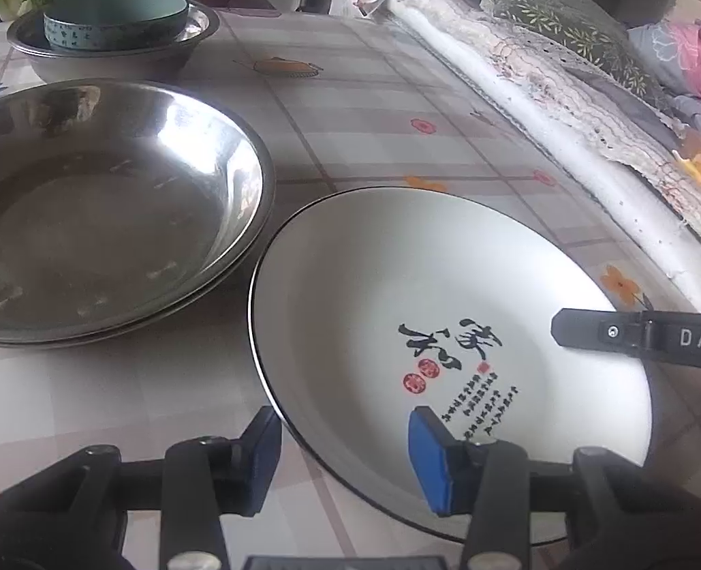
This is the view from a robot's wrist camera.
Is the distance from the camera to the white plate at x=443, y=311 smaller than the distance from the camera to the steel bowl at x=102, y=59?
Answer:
Yes.
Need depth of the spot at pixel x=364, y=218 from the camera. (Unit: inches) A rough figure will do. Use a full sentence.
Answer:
From the viewpoint of this photo, the spot at pixel x=364, y=218 is 10 inches away.
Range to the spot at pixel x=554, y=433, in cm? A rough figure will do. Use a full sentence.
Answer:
From the lens, the spot at pixel x=554, y=433 is about 20 centimeters away.
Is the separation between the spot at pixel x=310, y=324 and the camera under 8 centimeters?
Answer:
No.
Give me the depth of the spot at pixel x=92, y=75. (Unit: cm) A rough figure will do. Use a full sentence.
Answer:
The depth of the spot at pixel x=92, y=75 is 29 centimeters.
